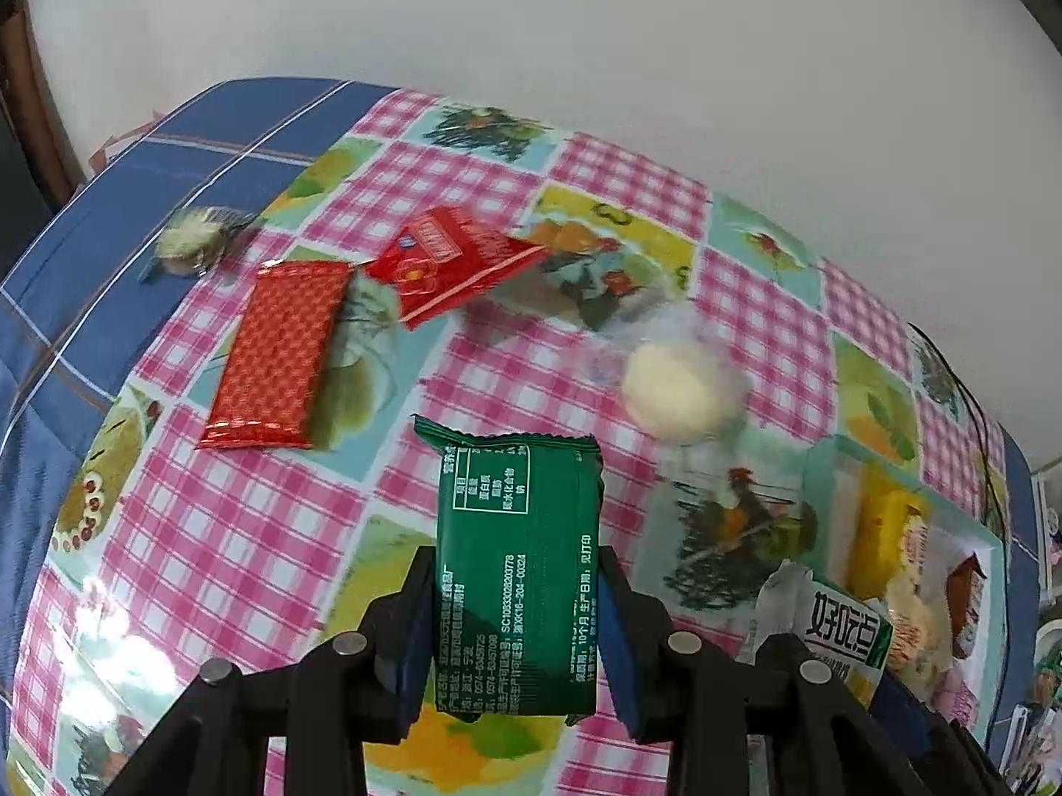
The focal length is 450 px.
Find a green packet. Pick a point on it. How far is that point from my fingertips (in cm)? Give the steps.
Where the fingertips would meet: pixel (510, 560), depth ≈ 13.1 cm
Green packet: pixel (519, 497), depth ≈ 10.8 cm
Forward = object depth - fingertip depth = 10.8 - 13.1 = -2.3 cm
Right of the fingertips ≈ 0.2 cm
Down from the fingertips ≈ -2.2 cm
Total distance = sqrt(forward^2 + right^2 + down^2) = sqrt((-2.3)^2 + 0.2^2 + (-2.2)^2) = 3.2 cm
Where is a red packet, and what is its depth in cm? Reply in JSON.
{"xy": [262, 404], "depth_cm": 18.5}
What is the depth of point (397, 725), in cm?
6.5
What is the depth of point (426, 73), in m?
0.311
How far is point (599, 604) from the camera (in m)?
0.102
